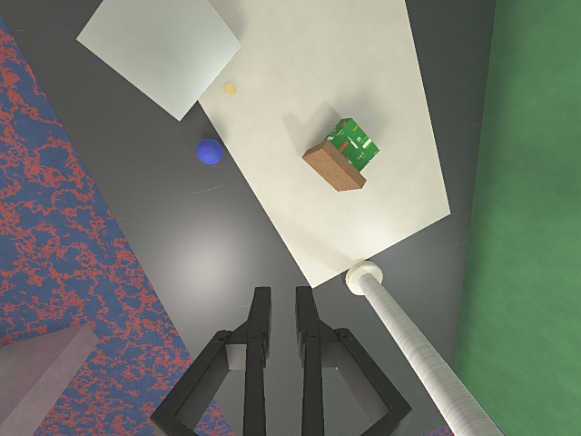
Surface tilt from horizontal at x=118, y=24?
24 deg
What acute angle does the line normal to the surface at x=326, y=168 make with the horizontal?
23 deg
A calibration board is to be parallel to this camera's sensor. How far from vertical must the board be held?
67 deg
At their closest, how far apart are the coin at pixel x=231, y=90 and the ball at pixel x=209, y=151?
7.9cm
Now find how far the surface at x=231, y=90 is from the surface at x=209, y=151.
11.0cm
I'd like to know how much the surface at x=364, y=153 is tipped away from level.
0 deg
